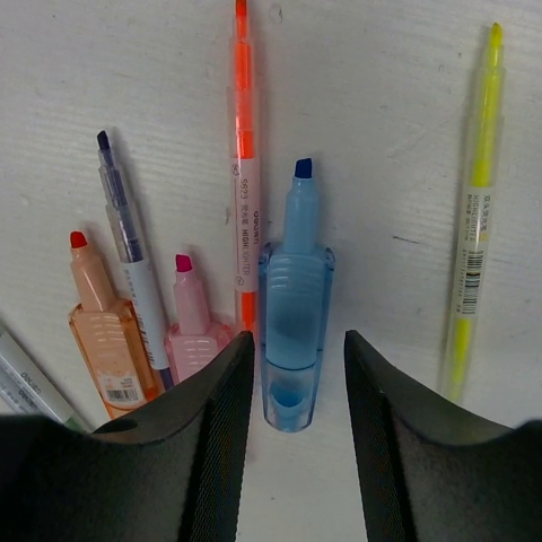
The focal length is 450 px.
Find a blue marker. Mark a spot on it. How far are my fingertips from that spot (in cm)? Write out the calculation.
Where the fingertips would meet: at (299, 331), depth ≈ 14.9 cm
Blue marker: at (296, 265), depth ≈ 15.1 cm
Forward = object depth - fingertip depth = 15.1 - 14.9 = 0.2 cm
Right of the fingertips ≈ -0.1 cm
Down from the fingertips ≈ -2.2 cm
Distance = √(forward² + right² + down²) = √(0.2² + (-0.1)² + (-2.2)²) = 2.2 cm
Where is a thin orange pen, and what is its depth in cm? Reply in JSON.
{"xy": [245, 160], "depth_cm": 14.3}
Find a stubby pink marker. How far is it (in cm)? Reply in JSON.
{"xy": [195, 339], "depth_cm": 17.1}
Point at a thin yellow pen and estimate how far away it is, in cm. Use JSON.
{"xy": [481, 157], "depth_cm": 13.6}
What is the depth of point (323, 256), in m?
0.151
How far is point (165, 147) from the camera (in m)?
0.149
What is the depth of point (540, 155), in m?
0.139
